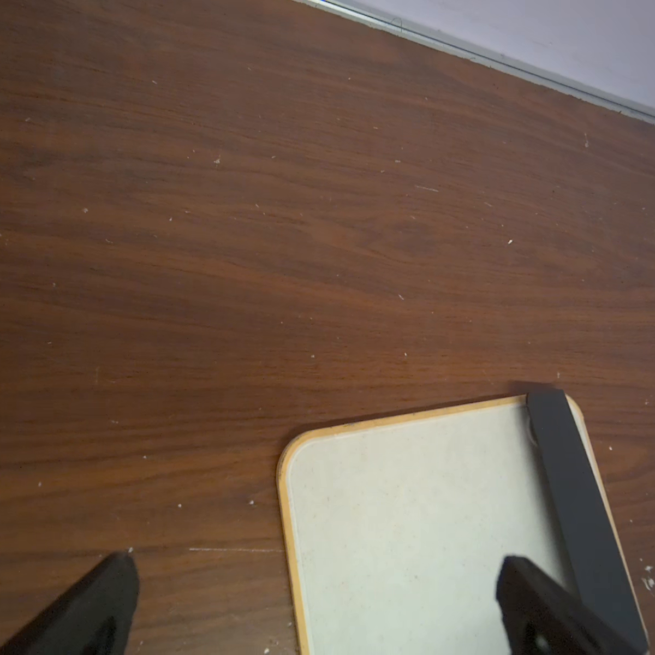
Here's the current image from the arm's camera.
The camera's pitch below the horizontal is 62 degrees.
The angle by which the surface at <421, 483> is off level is 1 degree.
